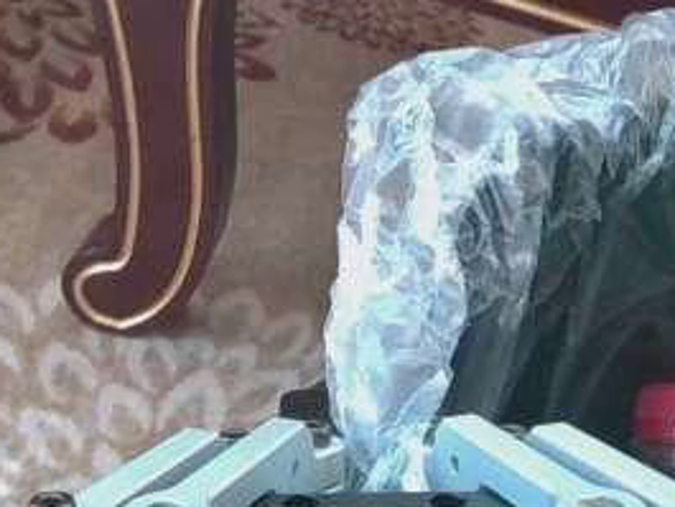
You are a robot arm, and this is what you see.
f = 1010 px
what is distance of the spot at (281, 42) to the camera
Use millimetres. 1111 millimetres
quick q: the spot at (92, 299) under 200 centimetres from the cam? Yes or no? Yes
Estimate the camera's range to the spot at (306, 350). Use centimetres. 73.7 centimetres
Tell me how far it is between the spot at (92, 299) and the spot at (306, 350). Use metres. 0.158 metres
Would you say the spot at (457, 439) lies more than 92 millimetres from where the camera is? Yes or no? Yes
